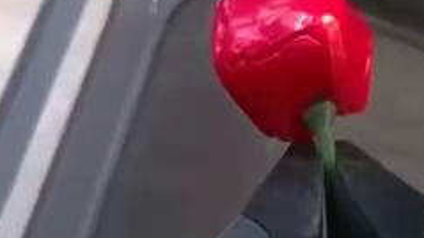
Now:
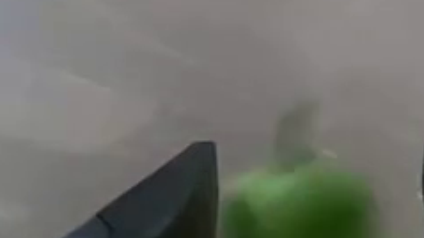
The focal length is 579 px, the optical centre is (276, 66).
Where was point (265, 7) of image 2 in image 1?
out of view
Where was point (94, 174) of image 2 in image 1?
out of view
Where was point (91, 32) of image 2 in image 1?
out of view
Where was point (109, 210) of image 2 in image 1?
on the gripper
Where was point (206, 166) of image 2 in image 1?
on the gripper
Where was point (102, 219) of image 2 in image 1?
on the gripper
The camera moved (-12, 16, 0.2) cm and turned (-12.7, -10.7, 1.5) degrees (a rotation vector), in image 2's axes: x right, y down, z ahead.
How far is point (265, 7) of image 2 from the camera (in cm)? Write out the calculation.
In image 1: out of view, so can't triangulate
Depth by eye ≈ 13.9 cm
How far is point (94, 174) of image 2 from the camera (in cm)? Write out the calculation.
In image 1: out of view, so can't triangulate
Depth by eye ≈ 13.5 cm
